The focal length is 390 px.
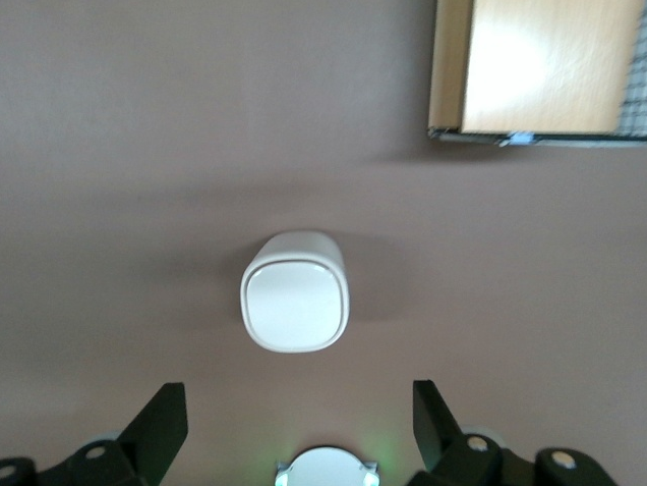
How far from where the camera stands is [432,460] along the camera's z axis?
11.5cm

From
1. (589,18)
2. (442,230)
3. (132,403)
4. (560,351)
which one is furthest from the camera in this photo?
(132,403)

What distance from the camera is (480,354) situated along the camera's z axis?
25.53 inches

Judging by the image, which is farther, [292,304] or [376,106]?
[376,106]

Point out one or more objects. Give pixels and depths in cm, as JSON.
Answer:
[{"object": "trash can", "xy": [294, 292], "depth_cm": 47.5}]

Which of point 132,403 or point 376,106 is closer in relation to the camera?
point 376,106

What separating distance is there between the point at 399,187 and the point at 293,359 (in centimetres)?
33.2

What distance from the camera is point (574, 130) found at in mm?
400

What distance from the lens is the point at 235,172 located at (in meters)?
0.572

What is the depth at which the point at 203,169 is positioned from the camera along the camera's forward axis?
0.572 meters

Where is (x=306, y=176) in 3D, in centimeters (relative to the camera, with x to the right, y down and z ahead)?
(-2.4, -9.6, 57.1)

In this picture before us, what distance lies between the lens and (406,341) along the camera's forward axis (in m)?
0.645

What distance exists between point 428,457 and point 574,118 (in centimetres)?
40.7

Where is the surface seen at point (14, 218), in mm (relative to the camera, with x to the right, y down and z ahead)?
(-475, -38, 602)

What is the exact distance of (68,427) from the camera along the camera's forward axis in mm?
717

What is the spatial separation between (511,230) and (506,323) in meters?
0.156

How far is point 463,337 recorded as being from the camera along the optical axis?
2.101 feet

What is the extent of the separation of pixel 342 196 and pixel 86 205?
1.268 ft
